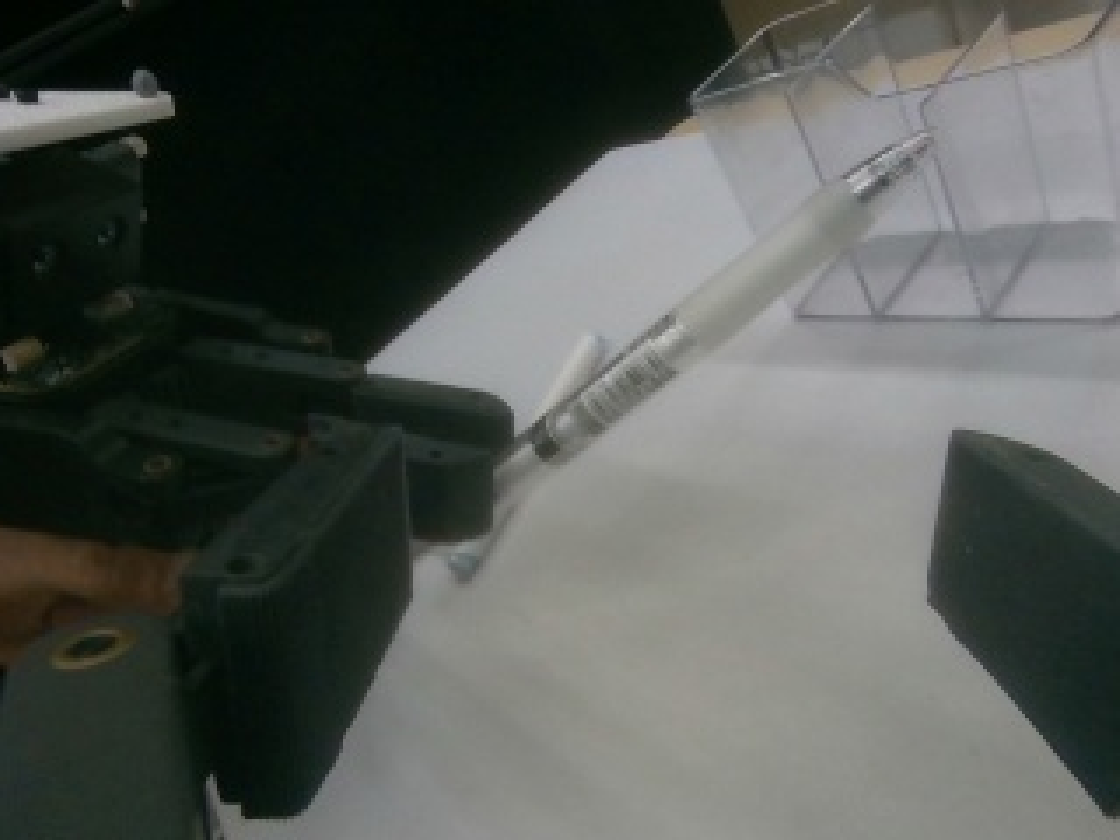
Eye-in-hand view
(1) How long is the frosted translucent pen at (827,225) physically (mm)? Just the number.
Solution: 112
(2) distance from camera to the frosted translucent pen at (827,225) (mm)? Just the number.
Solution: 137
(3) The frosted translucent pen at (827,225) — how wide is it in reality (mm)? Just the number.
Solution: 11
